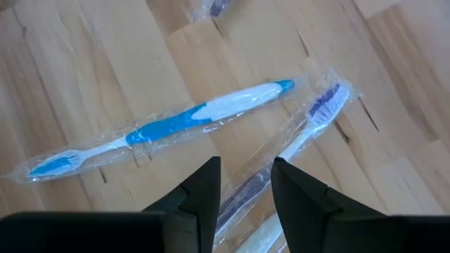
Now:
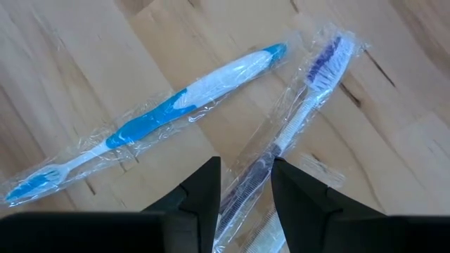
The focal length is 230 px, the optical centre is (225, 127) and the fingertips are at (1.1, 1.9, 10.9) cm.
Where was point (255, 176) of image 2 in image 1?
[252, 187]
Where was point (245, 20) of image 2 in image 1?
[264, 55]
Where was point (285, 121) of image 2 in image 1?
[285, 145]
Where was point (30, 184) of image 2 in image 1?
[54, 164]
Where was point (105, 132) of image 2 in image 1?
[127, 129]
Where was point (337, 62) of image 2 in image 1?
[334, 104]
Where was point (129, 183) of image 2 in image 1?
[139, 178]
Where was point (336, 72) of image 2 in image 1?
[332, 111]
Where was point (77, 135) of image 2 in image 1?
[100, 128]
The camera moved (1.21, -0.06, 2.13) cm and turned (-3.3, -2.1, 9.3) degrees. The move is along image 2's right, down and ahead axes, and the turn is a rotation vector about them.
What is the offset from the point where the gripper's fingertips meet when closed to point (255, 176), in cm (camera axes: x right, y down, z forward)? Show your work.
In image 1: (252, 187)
Lens distortion: small, but the point shifts too little to triangulate reliably
Depth ≈ 13.0 cm
Right of the camera = (x - centre x) * depth / focal length = (255 - 225) * 13.0 / 230 = 1.7 cm
Down from the camera = (y - centre y) * depth / focal length = (176 - 127) * 13.0 / 230 = 2.8 cm
From the fingertips = (right, down, depth) - fingertips = (1.7, 2.8, 13.0) - (1.1, 1.9, 10.9) = (0.6, 0.9, 2.1) cm
If I closed now, would that point be between the fingertips? no
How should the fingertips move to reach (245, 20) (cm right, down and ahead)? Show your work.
In image 1: (264, 55)
Lens distortion: small
With the camera's turn undone = (264, 55) rotated by (3.3, 2.1, -9.3) degrees = (260, 33)
Disparity in x = 260 - 245 = 15 px
Pixels from centre = 260 - 225 = 35 px
Depth = (focal length * move right - pixels from centre * move ahead) / disparity = (230 * 1.21 - 35 * 2.13) / 15 = (278.3 - 74.55) / 15 = 203.75 / 15 = 13.6 cm
Right of the camera = (x - centre x) * depth / focal length = (245 - 225) * 13.6 / 230 = 1.2 cm
Down from the camera = (y - centre y) * depth / focal length = (20 - 127) * 13.6 / 230 = -6.3 cm
From the fingertips = (right, down, depth) - fingertips = (1.2, -6.3, 13.6) - (1.1, 1.9, 10.9) = (0.1, -8.2, 2.7) cm
If I closed now, would that point be between the fingertips? no
